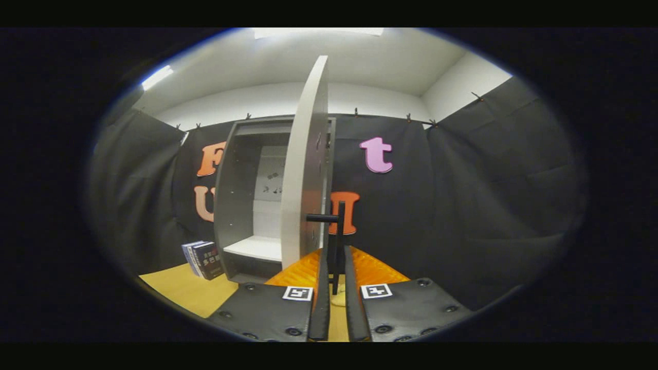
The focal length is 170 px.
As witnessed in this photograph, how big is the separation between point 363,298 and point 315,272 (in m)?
0.044

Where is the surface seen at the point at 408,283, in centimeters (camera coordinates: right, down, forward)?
(3.8, 5.3, 6.6)

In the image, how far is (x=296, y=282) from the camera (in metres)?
0.083

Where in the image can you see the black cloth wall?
(462, 205)

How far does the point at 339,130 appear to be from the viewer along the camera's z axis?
2.473 feet

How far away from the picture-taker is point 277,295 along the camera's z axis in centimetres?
6.2

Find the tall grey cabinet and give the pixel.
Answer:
(241, 200)

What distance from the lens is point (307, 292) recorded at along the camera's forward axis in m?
0.068

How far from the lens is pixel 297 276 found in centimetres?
8.9

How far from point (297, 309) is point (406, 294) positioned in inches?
1.93

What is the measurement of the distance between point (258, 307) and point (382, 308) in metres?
0.053

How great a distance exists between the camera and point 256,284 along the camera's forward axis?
0.068 m

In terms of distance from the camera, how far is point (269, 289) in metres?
0.066

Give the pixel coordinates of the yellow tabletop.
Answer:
(185,290)

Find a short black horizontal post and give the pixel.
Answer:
(321, 218)

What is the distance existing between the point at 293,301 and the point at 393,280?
56mm

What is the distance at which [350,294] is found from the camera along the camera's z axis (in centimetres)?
7.0

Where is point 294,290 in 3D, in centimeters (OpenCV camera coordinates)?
(-1.9, 5.6, 6.8)
